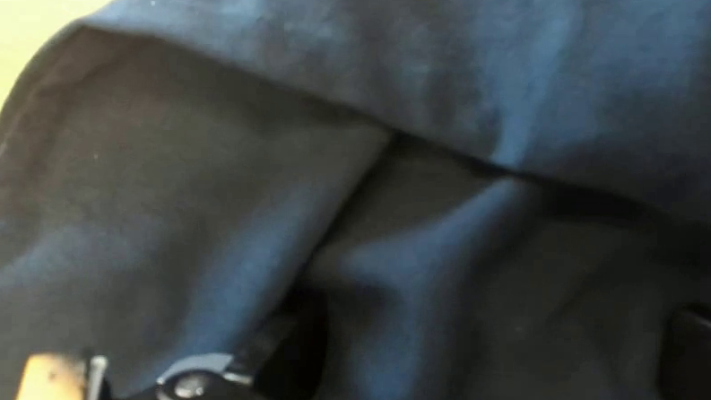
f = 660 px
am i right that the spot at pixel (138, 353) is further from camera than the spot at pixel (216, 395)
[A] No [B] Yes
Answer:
B
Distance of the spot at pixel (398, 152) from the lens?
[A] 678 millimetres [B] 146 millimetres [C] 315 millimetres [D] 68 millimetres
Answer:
B
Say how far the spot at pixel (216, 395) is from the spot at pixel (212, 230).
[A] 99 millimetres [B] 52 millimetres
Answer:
B
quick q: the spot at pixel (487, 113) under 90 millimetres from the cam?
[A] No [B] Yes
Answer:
A
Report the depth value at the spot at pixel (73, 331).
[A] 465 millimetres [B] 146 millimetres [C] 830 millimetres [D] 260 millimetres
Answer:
B
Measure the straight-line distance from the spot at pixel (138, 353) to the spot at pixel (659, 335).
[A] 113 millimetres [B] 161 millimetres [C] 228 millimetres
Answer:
A
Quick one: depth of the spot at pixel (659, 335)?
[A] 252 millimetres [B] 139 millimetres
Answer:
B
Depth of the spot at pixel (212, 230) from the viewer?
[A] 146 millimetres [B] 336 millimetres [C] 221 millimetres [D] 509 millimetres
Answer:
A
